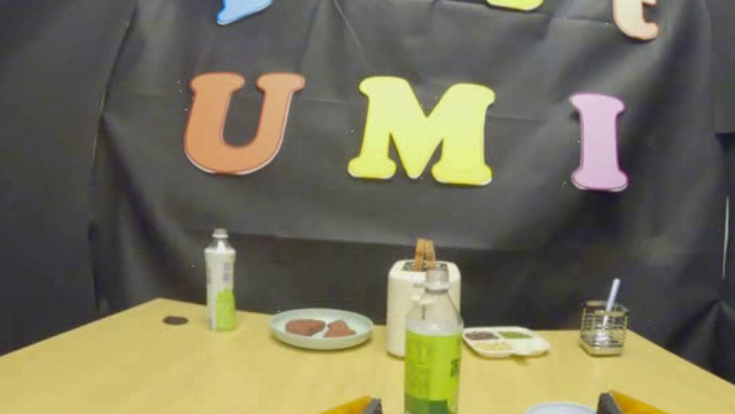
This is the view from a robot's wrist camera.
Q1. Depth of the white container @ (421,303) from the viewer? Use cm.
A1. It's roughly 44.6 cm from the lens.

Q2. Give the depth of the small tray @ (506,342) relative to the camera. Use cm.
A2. About 73.0 cm from the camera.

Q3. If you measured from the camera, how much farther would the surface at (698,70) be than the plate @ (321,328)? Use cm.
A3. Looks like 13.2 cm.

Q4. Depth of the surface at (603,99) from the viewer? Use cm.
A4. It's roughly 99.9 cm from the lens.

